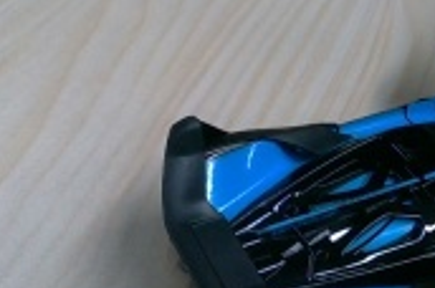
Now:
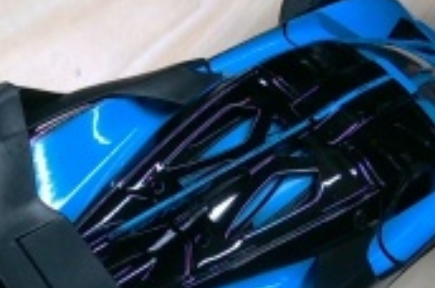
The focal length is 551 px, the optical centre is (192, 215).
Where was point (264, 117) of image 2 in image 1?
moved
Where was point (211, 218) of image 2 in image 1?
moved
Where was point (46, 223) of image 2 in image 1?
moved
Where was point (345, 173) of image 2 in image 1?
moved
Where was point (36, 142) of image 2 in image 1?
moved
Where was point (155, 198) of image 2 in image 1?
moved
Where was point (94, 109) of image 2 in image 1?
moved
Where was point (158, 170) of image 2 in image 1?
moved
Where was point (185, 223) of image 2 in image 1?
moved
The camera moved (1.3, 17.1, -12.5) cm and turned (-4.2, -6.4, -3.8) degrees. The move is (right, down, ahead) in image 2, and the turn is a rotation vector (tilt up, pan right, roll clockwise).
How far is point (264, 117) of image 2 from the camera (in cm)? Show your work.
Same point in image 1: it moved, so can't triangulate
Depth ~ 9.9 cm
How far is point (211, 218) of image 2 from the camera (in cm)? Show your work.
Same point in image 1: it moved, so can't triangulate
Depth ~ 8.7 cm
